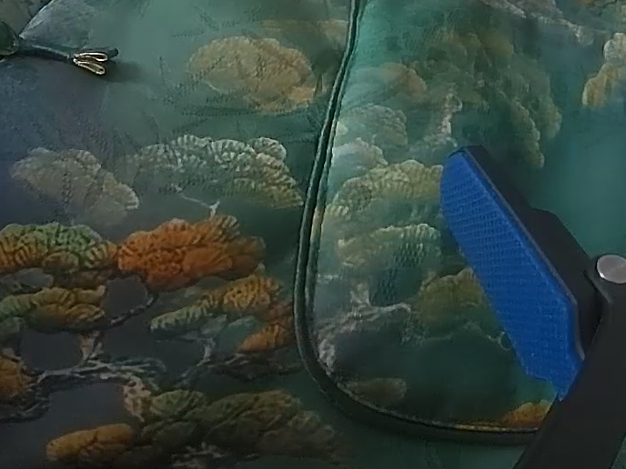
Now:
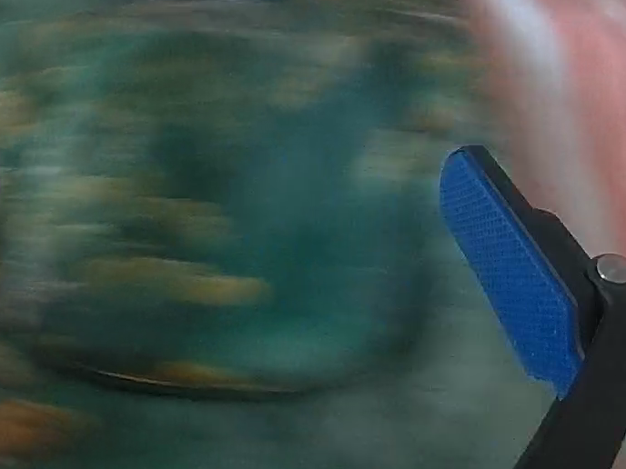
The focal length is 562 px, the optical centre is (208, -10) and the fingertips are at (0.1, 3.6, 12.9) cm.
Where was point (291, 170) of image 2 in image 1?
[606, 172]
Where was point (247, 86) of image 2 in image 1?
[544, 73]
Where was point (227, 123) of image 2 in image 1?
[534, 111]
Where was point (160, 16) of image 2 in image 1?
out of view
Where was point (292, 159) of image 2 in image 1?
[606, 160]
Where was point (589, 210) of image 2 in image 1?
out of view
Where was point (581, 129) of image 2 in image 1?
out of view
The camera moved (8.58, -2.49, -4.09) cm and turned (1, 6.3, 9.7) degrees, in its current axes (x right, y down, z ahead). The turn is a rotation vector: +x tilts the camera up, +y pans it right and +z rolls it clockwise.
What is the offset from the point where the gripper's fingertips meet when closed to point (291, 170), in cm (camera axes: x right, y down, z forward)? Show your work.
Same point in image 1: (606, 172)
Lens distortion: too large to triangulate
Depth by eye ≈ 19.1 cm
Right of the camera ≈ 3.0 cm
Down from the camera ≈ 6.4 cm
From the fingertips = (right, down, depth) − fingertips = (3.0, 6.4, 19.1) − (0.1, 3.6, 12.9) = (2.9, 2.8, 6.2) cm
Between the fingers? no
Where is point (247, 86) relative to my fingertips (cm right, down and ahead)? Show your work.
Same point in image 1: (544, 73)
Lens distortion: too large to triangulate
Depth by eye ≈ 22.3 cm
Right of the camera = (x − centre x) × depth ÷ focal length = (247 − 208) × 22.3 ÷ 562 = 1.5 cm
Down from the camera = (y − centre y) × depth ÷ focal length = (86 − (-10)) × 22.3 ÷ 562 = 3.8 cm
From the fingertips = (right, down, depth) − fingertips = (1.5, 3.8, 22.3) − (0.1, 3.6, 12.9) = (1.4, 0.2, 9.4) cm
Between the fingers? no
